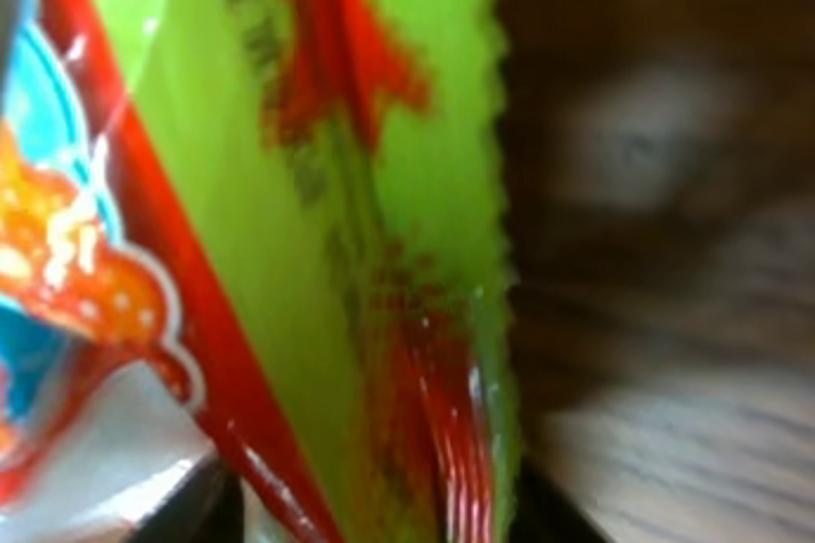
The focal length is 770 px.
Question: How much do I need to move up or down, in my own frame, to center the gripper on the snack pouch @ x=245, y=190? Reply in plain English.
Answer: Target offset 4.3 cm up.

Question: How far do I shift left or right to line up with the snack pouch @ x=245, y=190? Reply in plain English.
Answer: Looks like 1.1 cm left.

